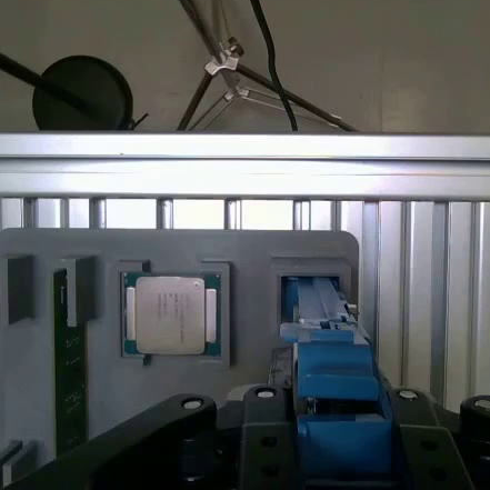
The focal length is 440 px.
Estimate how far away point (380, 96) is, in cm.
106.0
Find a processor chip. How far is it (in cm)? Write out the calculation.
Position in the image: (169, 315)
Edge pixels: (170, 277), (170, 353)
Apparent size = 353 − 277 = 76 px
Actual size ≈ 4.2 cm
Depth = focal length × actual size ÷ apparent size = 440 × 4.2 ÷ 76 = 24.3 cm
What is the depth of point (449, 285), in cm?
25.2
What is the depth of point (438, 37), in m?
1.061
